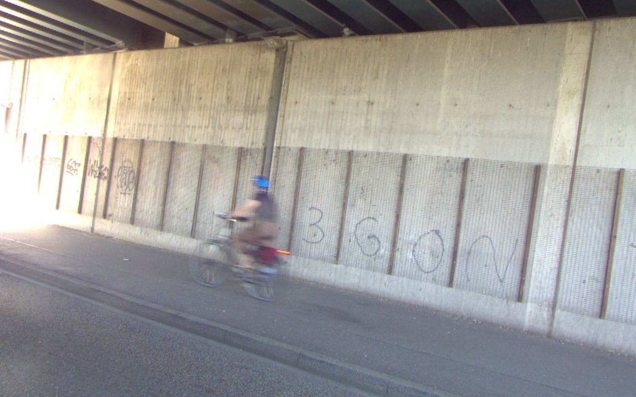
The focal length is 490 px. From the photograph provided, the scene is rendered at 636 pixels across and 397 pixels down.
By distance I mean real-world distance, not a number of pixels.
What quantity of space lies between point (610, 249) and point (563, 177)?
114cm

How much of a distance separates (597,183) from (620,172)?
0.30 m

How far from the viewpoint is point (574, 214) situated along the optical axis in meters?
7.02

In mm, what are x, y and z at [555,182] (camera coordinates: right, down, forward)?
(3488, -217, 7226)

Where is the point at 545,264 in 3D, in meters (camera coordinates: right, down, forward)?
(3.36, 0.94, 7.22)

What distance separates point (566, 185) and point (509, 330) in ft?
7.26

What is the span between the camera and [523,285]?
724 centimetres

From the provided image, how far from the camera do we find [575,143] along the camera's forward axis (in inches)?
281

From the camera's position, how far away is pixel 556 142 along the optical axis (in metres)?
7.27

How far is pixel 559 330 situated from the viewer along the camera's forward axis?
6.97m

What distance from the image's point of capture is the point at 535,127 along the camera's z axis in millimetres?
7414

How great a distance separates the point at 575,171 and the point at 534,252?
49.2 inches

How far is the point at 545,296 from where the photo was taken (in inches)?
282

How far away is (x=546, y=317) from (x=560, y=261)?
0.82 m

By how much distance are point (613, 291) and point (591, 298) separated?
0.29 metres

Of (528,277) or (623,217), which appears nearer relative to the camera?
(623,217)

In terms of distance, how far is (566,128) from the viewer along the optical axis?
724 centimetres

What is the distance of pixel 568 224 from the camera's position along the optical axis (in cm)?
706

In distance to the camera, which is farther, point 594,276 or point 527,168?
point 527,168

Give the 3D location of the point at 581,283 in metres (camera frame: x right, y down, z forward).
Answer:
(3.72, 1.17, 6.90)

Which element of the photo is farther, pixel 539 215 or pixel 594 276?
pixel 539 215
